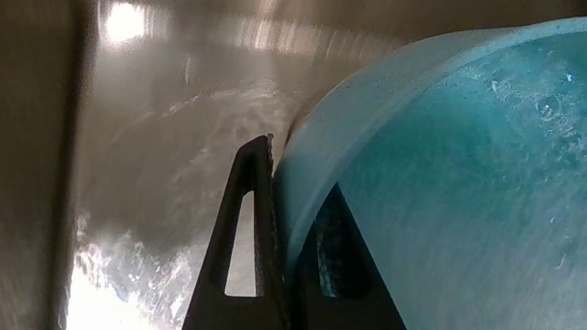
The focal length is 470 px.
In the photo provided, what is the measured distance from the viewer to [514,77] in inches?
5.45

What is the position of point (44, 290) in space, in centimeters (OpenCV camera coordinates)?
(-16.5, 8.4, 29.6)

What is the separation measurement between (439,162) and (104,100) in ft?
0.97

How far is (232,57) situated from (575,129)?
0.30 meters

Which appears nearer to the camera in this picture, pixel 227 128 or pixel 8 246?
pixel 8 246

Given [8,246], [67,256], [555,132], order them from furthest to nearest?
[67,256]
[8,246]
[555,132]

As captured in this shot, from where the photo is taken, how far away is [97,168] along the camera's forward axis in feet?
1.18

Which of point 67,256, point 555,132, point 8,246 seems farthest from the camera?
point 67,256

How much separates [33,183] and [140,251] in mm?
120

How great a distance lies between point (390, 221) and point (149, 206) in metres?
0.26

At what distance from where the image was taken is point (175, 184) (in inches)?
14.85

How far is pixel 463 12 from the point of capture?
384 millimetres

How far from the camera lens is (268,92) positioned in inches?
16.18

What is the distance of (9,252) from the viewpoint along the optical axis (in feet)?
0.74

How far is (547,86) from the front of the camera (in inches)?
5.46

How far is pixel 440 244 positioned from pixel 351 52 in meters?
0.30

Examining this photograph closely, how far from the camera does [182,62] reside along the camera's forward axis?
391mm

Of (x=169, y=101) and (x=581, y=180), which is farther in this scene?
(x=169, y=101)

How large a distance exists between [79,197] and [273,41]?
0.21 meters

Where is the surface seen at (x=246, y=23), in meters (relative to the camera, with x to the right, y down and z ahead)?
(-0.039, -0.116, 0.390)

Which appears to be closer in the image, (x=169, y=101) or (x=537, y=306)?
(x=537, y=306)

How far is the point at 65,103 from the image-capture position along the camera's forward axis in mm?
323

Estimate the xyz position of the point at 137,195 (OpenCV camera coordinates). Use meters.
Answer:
(-0.123, 0.024, 0.366)
